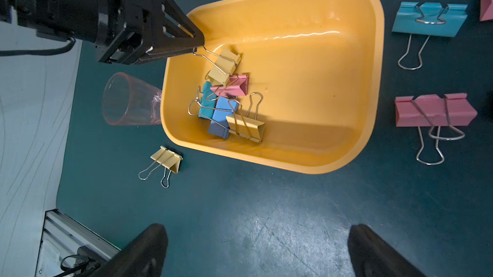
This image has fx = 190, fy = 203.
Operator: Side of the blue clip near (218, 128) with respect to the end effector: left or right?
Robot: Left
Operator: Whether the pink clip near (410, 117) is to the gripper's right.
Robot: Yes
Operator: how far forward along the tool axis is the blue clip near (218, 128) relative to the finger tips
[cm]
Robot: About 17.9 centimeters
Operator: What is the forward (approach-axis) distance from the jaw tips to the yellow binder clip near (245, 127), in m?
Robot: About 0.159 meters
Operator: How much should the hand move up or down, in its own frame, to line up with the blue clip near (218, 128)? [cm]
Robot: Down 3.4 centimeters
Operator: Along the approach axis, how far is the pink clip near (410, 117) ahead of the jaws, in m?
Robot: About 0.097 meters
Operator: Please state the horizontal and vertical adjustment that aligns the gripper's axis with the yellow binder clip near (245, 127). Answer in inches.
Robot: Left 0.5 inches; down 0.9 inches
